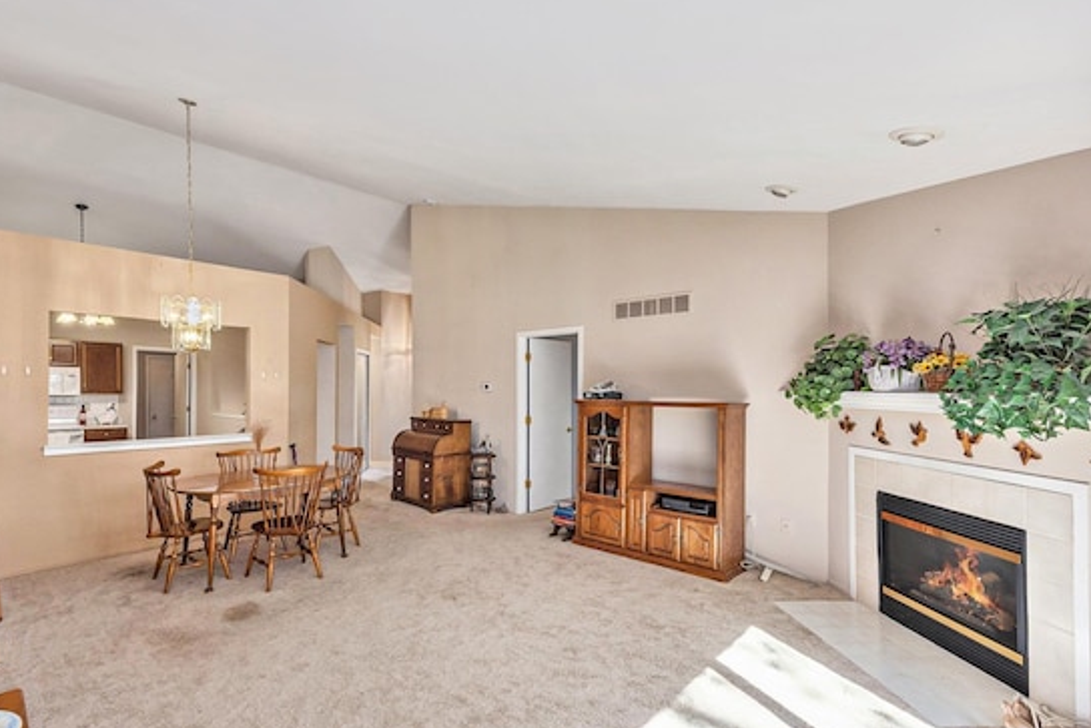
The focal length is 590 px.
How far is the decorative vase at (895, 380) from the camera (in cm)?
349.6
